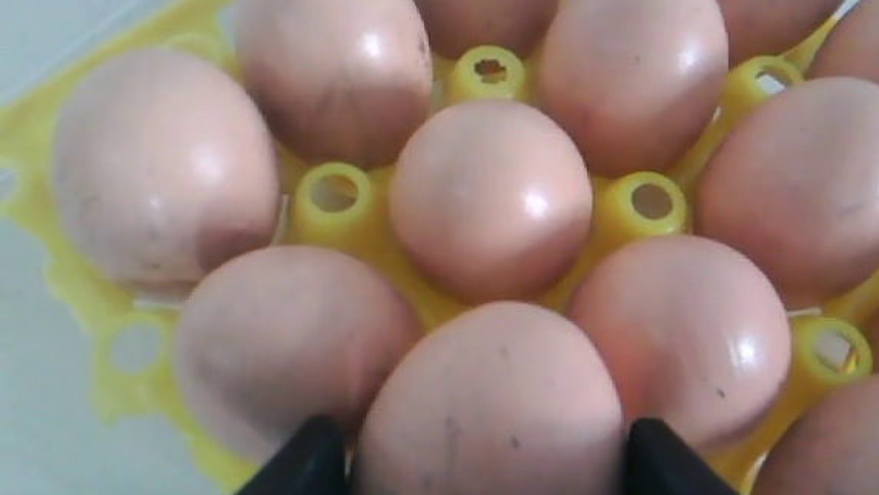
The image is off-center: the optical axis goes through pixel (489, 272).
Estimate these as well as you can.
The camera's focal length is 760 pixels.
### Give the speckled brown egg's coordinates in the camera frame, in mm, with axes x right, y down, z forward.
(0, 28, 98)

